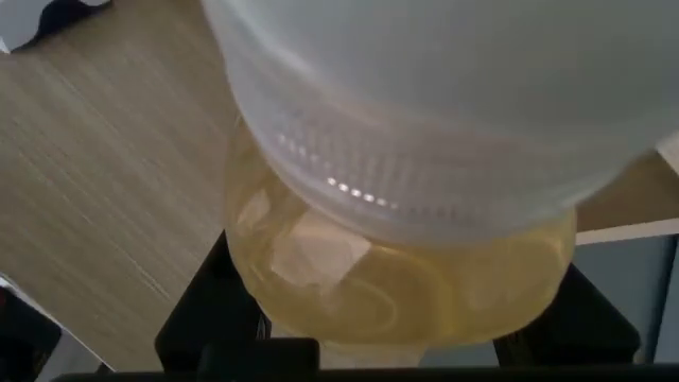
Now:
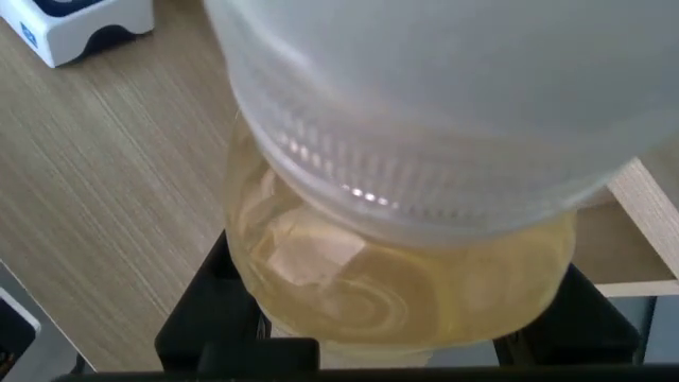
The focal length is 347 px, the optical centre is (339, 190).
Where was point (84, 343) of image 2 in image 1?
[84, 333]
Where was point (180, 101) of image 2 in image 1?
[154, 76]
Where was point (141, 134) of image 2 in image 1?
[117, 116]
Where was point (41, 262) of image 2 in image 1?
[30, 260]
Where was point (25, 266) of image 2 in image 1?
[14, 266]
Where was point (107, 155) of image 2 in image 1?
[83, 142]
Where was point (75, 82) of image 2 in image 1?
[34, 65]
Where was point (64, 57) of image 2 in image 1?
[17, 41]
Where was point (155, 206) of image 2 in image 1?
[141, 190]
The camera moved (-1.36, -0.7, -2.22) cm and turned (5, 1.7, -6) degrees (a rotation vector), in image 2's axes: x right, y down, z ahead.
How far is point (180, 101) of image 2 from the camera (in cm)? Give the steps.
In image 1: (154, 76)
Lens distortion: small
Corrected for the turn = (154, 76) rotated by (-5, -1.7, 6) degrees = (157, 88)
Disparity in x = 157 − 180 = -23 px
Pixels from centre = 157 − 339 = -182 px
Depth = (focal length × move right − pixels from centre × move ahead) ÷ disparity = (347 × (-1.36) − (-182) × (-2.22)) ÷ (-23) = (-471.92 − 404.04) ÷ (-23) = -875.96 ÷ (-23) = 38.1 cm
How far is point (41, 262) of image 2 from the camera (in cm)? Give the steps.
In image 1: (30, 260)
Lens distortion: small
Corrected for the turn = (30, 260) rotated by (-5, -1.7, 6) degrees = (-2, 259)
Disparity in x = -2 − 41 = -43 px
Pixels from centre = -2 − 339 = -341 px
Depth = (focal length × move right − pixels from centre × move ahead) ÷ disparity = (347 × (-1.36) − (-341) × (-2.22)) ÷ (-43) = (-471.92 − 757.02) ÷ (-43) = -1228.94 ÷ (-43) = 28.6 cm
